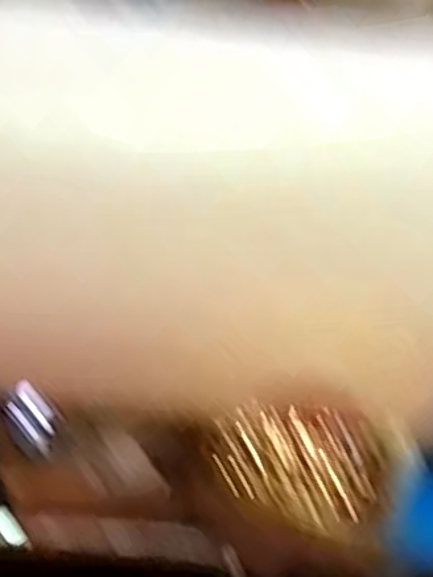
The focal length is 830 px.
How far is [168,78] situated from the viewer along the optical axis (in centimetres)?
31.8

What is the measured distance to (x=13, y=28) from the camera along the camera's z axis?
295 mm

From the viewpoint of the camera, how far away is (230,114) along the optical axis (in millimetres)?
320

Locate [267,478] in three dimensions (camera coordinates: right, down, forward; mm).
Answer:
(26, 98, 420)

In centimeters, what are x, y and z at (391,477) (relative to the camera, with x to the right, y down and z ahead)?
(8.9, 9.6, 42.0)

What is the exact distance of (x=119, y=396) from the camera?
0.335 metres

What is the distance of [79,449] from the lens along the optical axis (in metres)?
0.413

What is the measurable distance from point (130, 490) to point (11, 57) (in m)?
0.224

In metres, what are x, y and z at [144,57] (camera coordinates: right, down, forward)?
(-0.027, -0.081, 0.318)

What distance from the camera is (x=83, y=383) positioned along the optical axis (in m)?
0.334

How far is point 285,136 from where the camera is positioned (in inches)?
12.56

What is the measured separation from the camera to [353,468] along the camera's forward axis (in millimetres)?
432

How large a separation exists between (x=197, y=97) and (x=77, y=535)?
0.254 metres

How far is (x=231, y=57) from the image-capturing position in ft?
1.073
